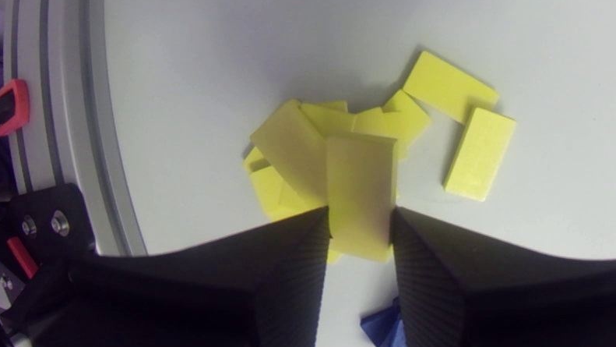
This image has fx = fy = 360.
Depth to the yellow brick @ (357,179), please. Round it.
Looks like 12 cm.
Depth reading at the point at (505,66)? Round it.
Its depth is about 14 cm.
Check which of the point at (525,65) and the point at (114,224) is farther from the camera.
That would be the point at (114,224).
